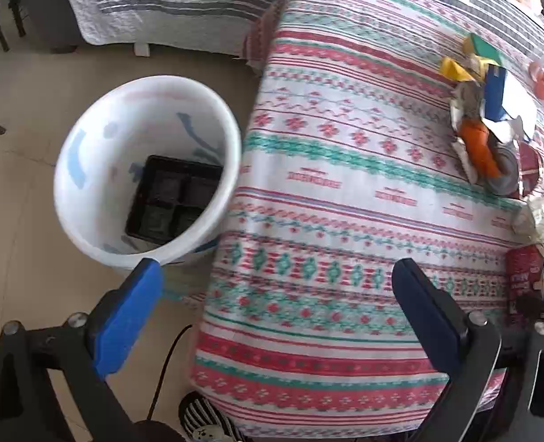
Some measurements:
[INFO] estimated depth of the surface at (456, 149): 20.9 centimetres
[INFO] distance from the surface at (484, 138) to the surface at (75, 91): 89.2 centimetres
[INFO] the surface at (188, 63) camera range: 59.9 centimetres
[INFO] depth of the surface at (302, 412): 16.0 centimetres
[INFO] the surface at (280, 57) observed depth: 24.3 centimetres
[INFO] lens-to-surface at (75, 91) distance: 56.2 centimetres
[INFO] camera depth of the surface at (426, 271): 19.4 centimetres
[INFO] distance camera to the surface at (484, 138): 20.2 centimetres
